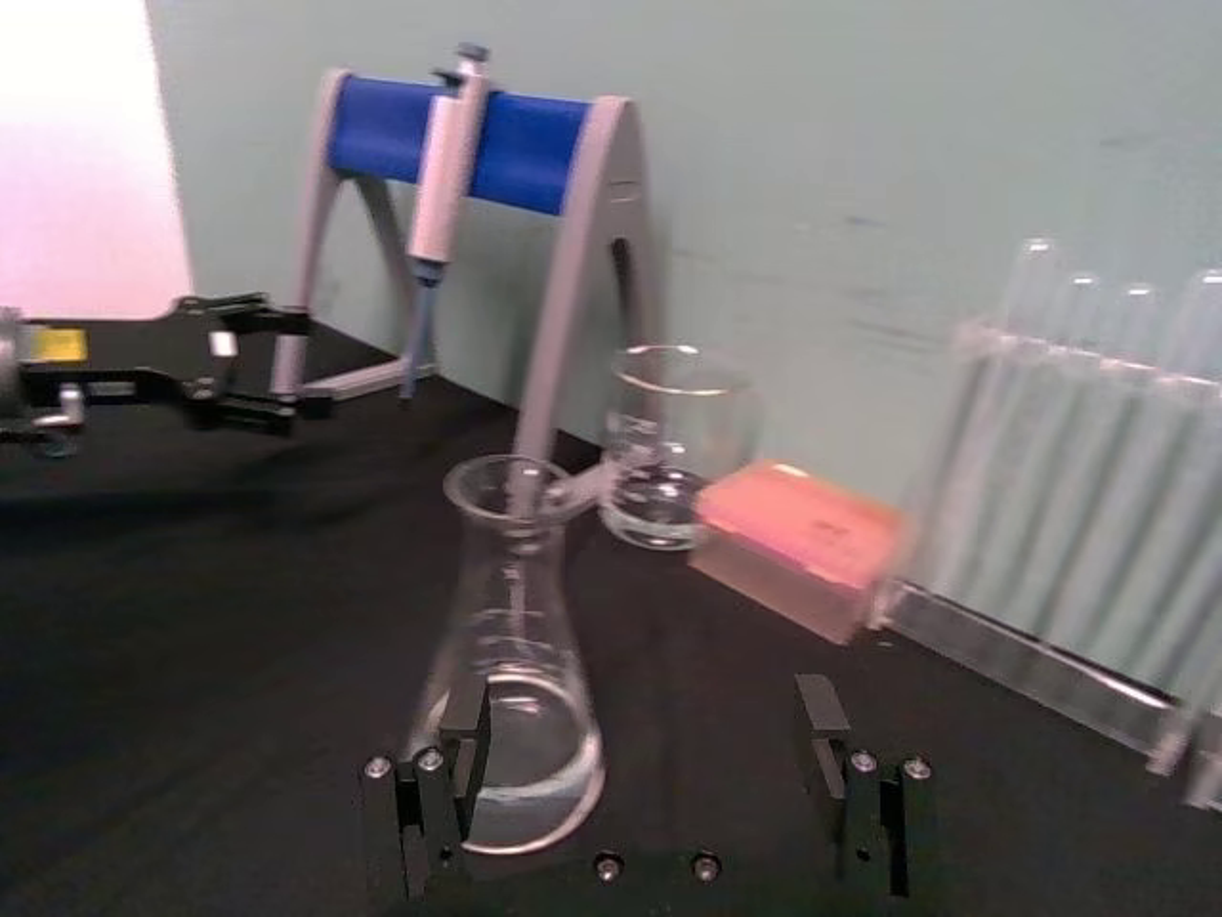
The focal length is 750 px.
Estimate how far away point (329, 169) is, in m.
0.596
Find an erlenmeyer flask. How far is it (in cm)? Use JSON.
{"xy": [510, 639], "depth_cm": 27.7}
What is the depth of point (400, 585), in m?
0.447
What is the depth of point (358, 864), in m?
0.289
